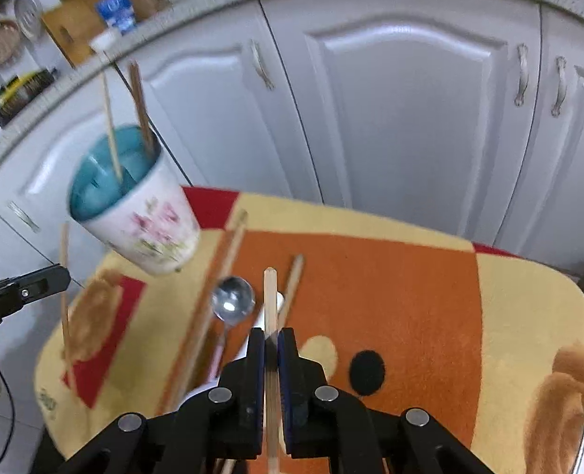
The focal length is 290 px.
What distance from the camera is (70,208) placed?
23.6 cm

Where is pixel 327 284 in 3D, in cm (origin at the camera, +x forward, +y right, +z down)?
(24.7, 3.1, 4.0)

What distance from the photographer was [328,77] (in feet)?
1.484

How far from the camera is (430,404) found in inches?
6.41

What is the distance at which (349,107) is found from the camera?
489 millimetres

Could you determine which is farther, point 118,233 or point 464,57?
point 464,57

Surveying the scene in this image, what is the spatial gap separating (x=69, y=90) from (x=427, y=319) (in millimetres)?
775

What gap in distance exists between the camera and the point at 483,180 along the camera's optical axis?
467 millimetres

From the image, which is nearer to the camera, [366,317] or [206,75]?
[366,317]

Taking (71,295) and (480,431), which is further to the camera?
(71,295)

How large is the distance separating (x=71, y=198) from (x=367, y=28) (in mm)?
462

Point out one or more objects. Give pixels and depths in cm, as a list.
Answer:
- metal spoon (232, 302): 23.8 cm

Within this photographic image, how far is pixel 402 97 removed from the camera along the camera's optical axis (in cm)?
42.7

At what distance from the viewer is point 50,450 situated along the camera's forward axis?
193mm

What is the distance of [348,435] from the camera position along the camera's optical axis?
59 millimetres

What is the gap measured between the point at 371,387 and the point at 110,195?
331 millimetres

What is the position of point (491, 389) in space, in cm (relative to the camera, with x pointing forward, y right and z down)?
(15.3, 15.0, 10.5)

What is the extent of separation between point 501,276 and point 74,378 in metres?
0.460
